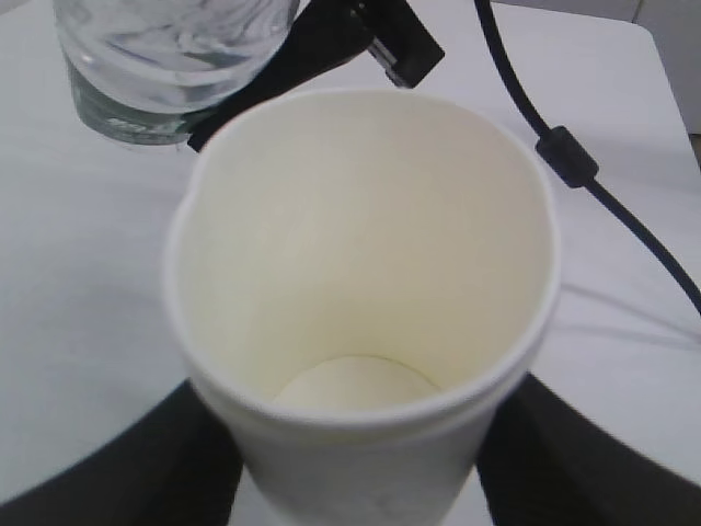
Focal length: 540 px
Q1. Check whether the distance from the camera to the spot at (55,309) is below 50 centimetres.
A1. Yep.

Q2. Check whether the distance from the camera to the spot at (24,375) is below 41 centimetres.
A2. Yep.

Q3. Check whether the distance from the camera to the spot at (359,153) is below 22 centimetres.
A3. Yep.

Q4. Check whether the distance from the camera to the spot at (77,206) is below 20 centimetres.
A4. Nope.

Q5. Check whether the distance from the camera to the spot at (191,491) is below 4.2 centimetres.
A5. Nope.

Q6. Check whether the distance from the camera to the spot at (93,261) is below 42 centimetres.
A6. Yep.

